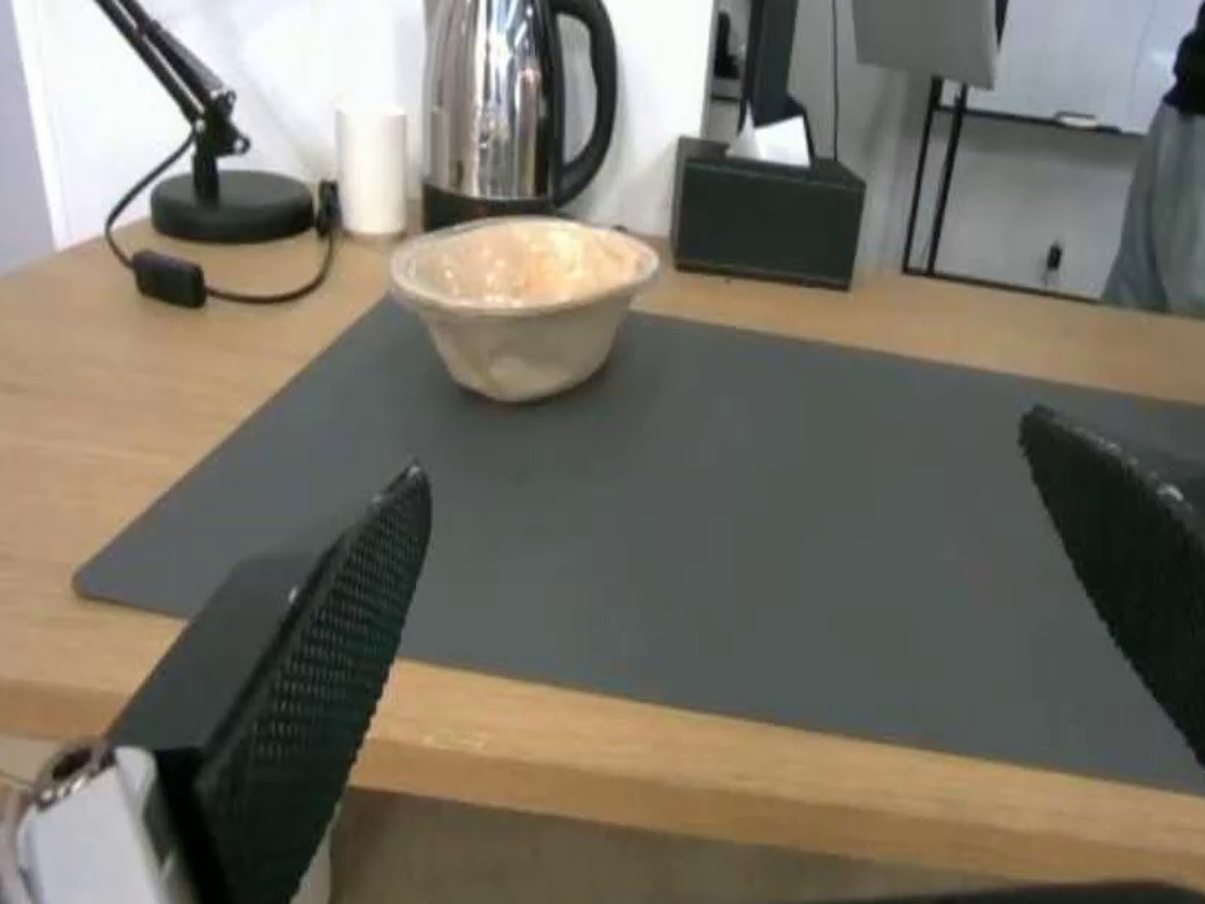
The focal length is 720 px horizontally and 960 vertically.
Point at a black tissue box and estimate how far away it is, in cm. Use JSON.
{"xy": [748, 218], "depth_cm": 77.3}
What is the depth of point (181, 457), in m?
0.392
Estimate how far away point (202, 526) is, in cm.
34.5
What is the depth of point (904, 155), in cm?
274.9
